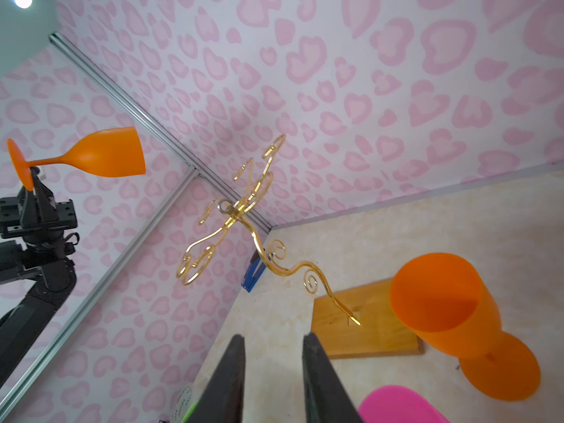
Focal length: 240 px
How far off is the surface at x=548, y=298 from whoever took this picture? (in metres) Roughly 0.307 metres.
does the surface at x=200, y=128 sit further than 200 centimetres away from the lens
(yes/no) No.
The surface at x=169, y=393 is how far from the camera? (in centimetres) That's 76.9 centimetres.
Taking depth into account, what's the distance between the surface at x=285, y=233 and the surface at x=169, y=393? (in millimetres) Close to 641 millimetres.
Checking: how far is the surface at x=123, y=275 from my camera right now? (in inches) Depth: 29.4 inches.
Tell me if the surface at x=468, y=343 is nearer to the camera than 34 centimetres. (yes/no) Yes.
